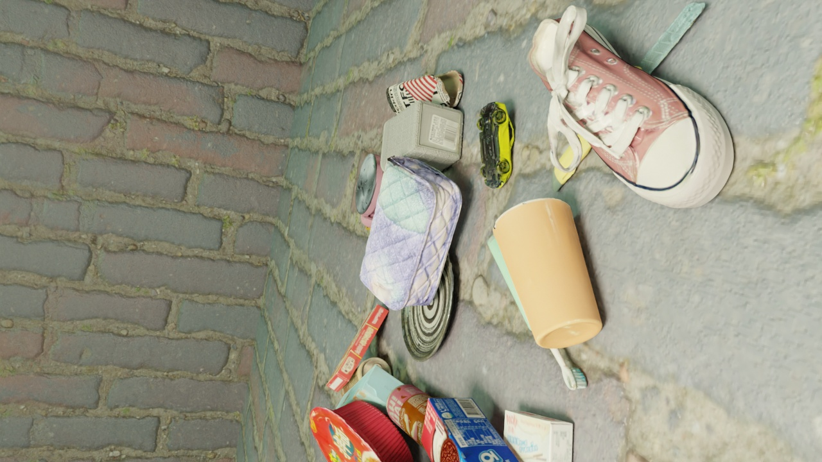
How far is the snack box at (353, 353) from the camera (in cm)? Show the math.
Edge pixels: (383, 305), (332, 390)
True size ≈ 17.3 cm
Apparent size = √((383 - 332)² + (390 - 305)²) = 99 px
Focal length ≈ 590 px
Depth = focal length · true size / apparent size = 590 · 17.3 / 99 = 103.1 cm
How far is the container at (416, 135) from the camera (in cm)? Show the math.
Edge pixels: (382, 135), (462, 135)
True size ≈ 12.0 cm
Apparent size = 462 - 382 = 80 px
Depth = focal length · true size / apparent size = 590 · 12.0 / 80 = 88.5 cm
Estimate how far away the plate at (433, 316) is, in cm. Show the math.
Edge pixels: (448, 257), (416, 360)
True size ≈ 15.6 cm
Apparent size = √((448 - 416)² + (360 - 257)²) = 108 px
Depth = focal length · true size / apparent size = 590 · 15.6 / 108 = 85.2 cm
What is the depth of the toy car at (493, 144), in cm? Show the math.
Edge pixels: (493, 101), (500, 187)
True size ≈ 10.6 cm
Apparent size = √((500 - 493)² + (187 - 101)²) = 86 px
Depth = focal length · true size / apparent size = 590 · 10.6 / 86 = 72.7 cm
